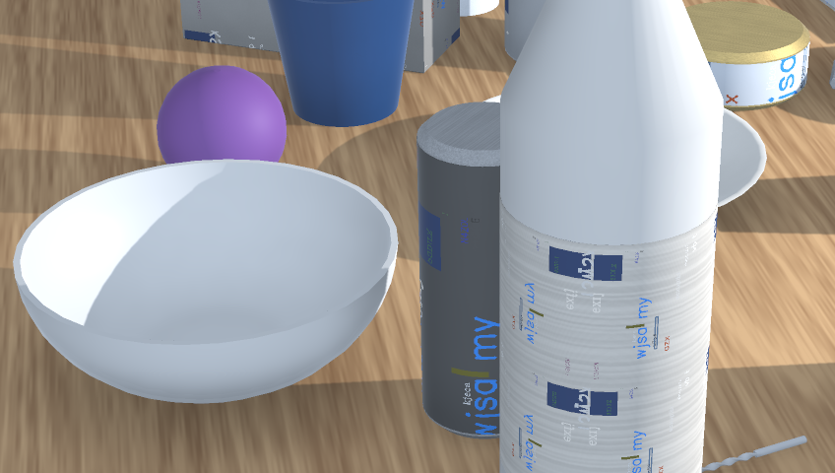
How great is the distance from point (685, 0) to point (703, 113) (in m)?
0.611

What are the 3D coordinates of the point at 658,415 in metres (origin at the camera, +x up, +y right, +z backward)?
(-0.063, 0.085, -0.691)

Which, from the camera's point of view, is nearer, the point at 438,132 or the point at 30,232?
the point at 438,132

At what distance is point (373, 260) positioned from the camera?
884mm

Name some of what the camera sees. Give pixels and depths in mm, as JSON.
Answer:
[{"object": "bowl", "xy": [207, 276], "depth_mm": 924}, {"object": "ball", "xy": [221, 117], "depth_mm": 978}]

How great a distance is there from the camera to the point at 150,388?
80.7 cm

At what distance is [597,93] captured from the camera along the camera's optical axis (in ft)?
2.087

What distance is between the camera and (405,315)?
0.909 metres

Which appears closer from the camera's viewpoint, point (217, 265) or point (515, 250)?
point (515, 250)

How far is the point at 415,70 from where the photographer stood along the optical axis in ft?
3.781

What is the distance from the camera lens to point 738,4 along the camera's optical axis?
1144 mm

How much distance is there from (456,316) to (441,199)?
5.2 centimetres

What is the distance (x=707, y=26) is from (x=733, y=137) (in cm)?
11.2

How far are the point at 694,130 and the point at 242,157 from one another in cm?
38.4

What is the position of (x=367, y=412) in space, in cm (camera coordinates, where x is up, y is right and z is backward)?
(-7.5, -2.1, -83.9)

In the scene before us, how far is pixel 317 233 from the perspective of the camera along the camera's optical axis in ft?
3.010

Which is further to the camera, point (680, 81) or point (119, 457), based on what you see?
point (119, 457)

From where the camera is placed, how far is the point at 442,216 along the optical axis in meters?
0.771
